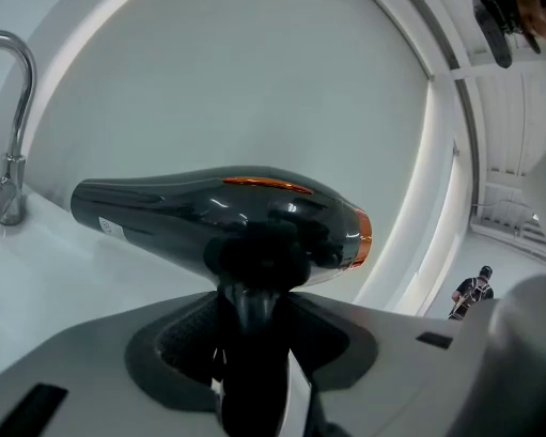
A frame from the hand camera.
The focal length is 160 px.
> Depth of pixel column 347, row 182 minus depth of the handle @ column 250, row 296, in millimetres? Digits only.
488
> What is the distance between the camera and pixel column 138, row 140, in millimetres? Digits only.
268
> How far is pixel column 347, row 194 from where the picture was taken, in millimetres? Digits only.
583
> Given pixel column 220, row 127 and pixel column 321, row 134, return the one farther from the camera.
pixel column 321, row 134
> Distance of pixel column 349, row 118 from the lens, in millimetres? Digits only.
502
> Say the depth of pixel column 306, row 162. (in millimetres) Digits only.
470
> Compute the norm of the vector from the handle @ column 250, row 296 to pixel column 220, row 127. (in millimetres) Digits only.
388
